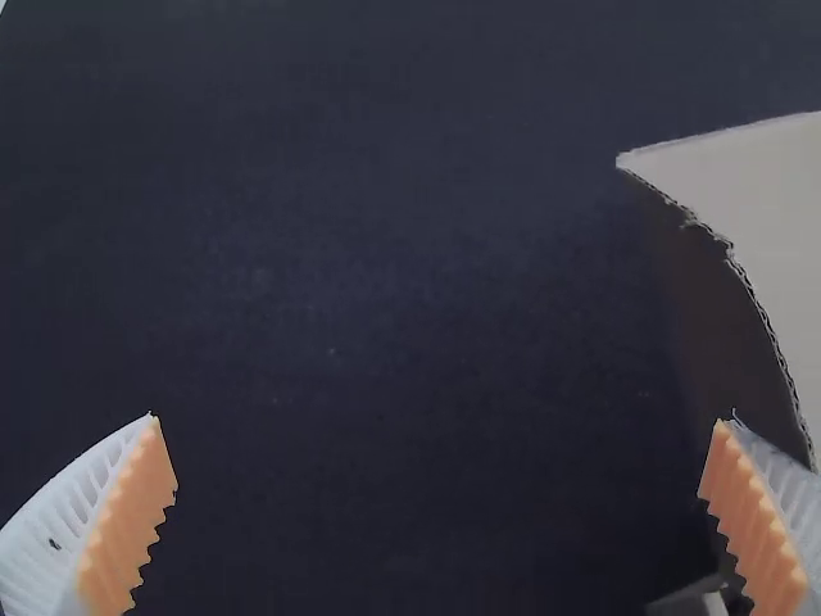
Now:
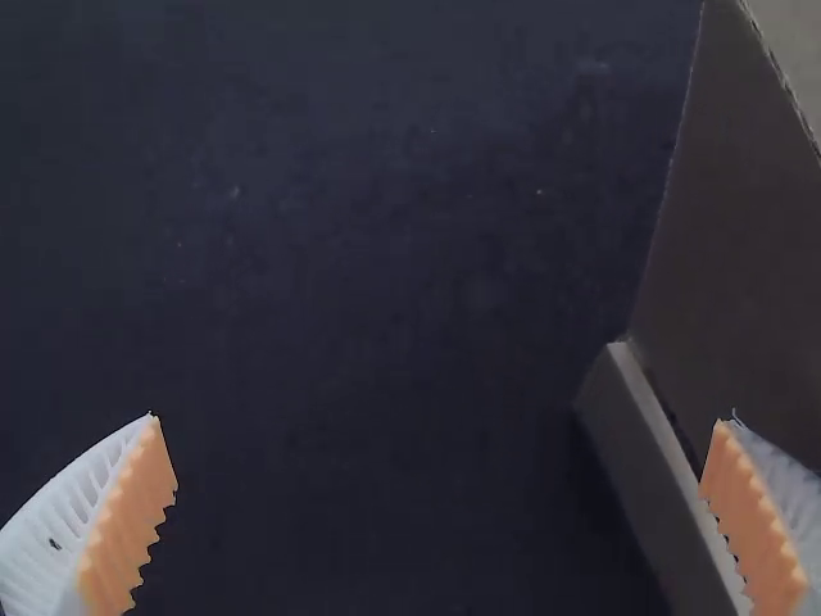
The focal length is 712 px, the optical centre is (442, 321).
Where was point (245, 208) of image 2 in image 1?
[341, 371]
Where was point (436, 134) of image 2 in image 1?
[544, 318]
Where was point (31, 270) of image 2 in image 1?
[101, 387]
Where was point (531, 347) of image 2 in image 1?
[616, 548]
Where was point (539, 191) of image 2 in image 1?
[639, 392]
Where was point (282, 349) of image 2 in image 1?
[372, 526]
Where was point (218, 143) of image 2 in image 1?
[315, 292]
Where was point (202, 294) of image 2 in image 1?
[290, 455]
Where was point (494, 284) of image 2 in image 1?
[588, 484]
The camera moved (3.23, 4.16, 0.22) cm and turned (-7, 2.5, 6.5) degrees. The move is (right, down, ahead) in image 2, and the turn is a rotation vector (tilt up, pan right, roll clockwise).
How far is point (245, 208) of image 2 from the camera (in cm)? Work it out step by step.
Same point in image 1: (341, 371)
Lens distortion: too large to triangulate
Depth ≈ 31.2 cm
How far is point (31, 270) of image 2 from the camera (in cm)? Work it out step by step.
Same point in image 1: (101, 387)
Lens distortion: too large to triangulate
Depth ≈ 31.1 cm
